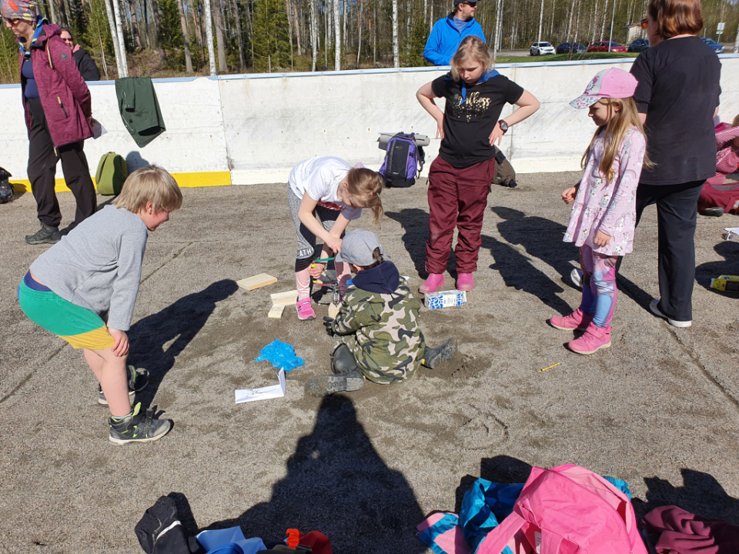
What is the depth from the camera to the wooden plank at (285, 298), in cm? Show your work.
Edge pixels: (270, 298), (298, 293)
Physical size parallel to the image plane: about 25.3 cm
Size in pixels = sqrt((298 - 270)^2 + (298 - 293)^2) = 28 px
Focal length: about 500 px
Distance from the camera = focal length * physical size / size in pixels = 500 * 25.3 / 28 = 451.8 cm
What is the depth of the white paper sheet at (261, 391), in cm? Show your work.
Edge pixels: (235, 402), (285, 378)
Physical size parallel to the image plane: about 37.4 cm
Size in pixels = sqrt((285 - 235)^2 + (402 - 378)^2) = 55 px
Distance from the camera = focal length * physical size / size in pixels = 500 * 37.4 / 55 = 340.0 cm
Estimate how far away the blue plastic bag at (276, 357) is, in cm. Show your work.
Edge pixels: (261, 349), (304, 363)
Physical size parallel to the image plane: about 33.5 cm
Size in pixels = sqrt((304 - 261)^2 + (363 - 349)^2) = 45 px
Distance from the camera = focal length * physical size / size in pixels = 500 * 33.5 / 45 = 372.2 cm
